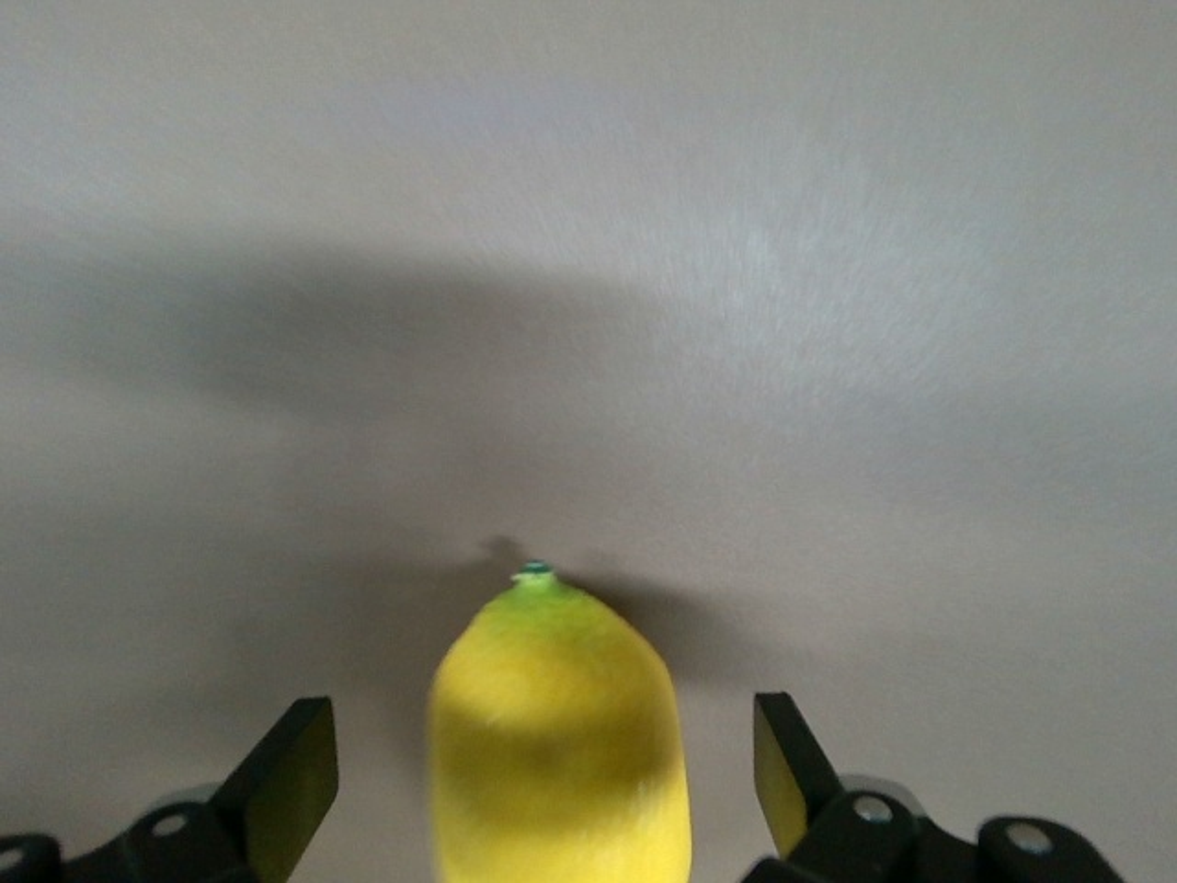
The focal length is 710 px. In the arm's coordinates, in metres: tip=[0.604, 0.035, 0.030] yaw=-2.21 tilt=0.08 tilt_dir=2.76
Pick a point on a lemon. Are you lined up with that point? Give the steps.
Lemon: pixel (558, 771)
Where the gripper would land: (546, 703)
Gap right in the picture ≈ 0.003 m
Gap up in the picture ≈ 0.001 m
Picture right, in the arm's axes = (cos(yaw), sin(yaw)) = (cos(-2.21), sin(-2.21)) = (-0.597, -0.803)
Picture up, in the arm's axes = (-sin(yaw), cos(yaw)) = (0.803, -0.597)
Move = gap right * picture right + gap up * picture up = 0.003 * (-0.597, -0.803) + 0.001 * (0.803, -0.597) = (-0.001, -0.003) m
New position = tip + move = (0.604, 0.035) + (-0.001, -0.003) = (0.603, 0.032) m
Length of the move = sqrt((-0.001)^2 + (-0.003)^2) = 0.003 m
Lined up (within 0.02 m)? 0.003 < 0.02, so yes
